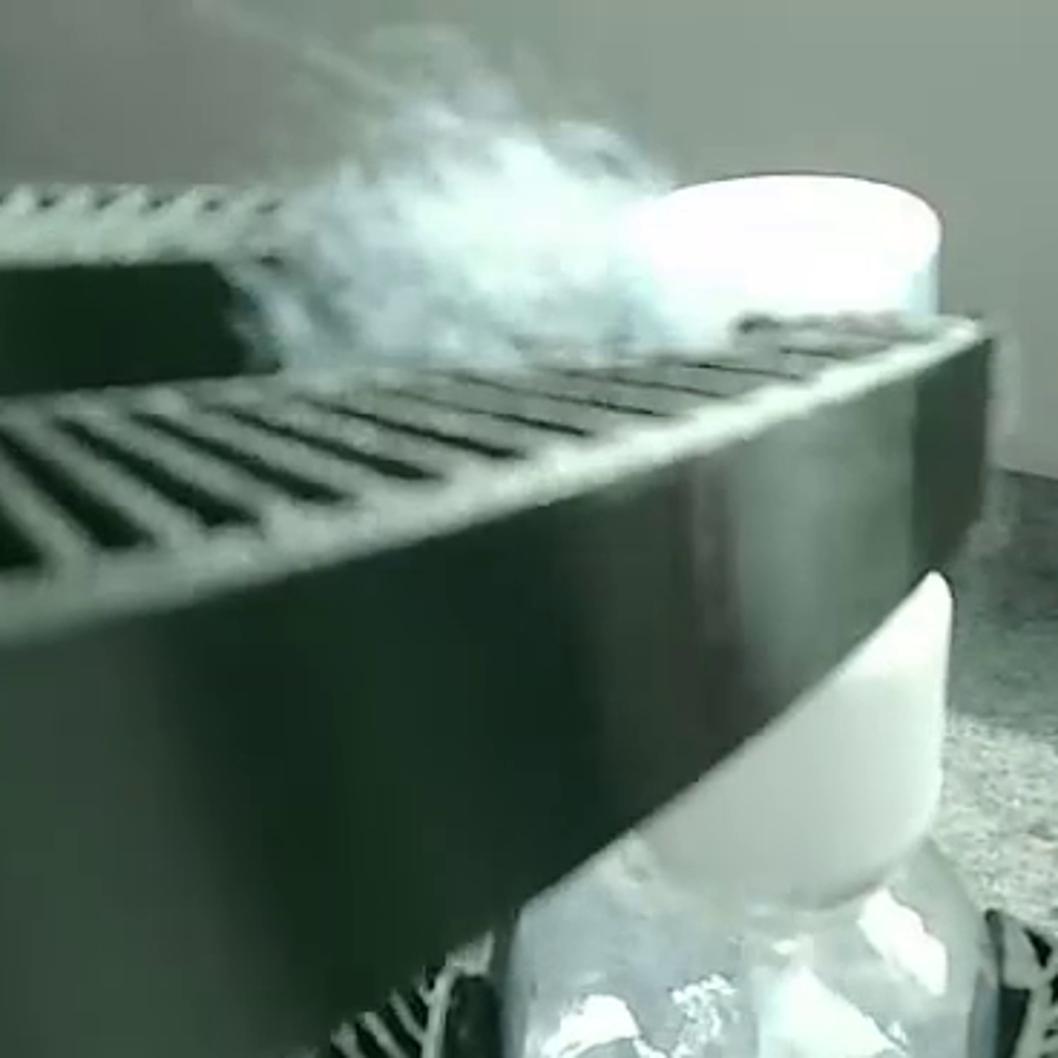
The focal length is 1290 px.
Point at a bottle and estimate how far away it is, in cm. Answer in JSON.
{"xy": [751, 993], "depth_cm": 10.8}
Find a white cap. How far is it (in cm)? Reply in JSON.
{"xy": [815, 812], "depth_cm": 9.9}
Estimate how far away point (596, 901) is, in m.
0.112
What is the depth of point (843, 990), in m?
0.108
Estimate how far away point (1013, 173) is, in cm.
42.4
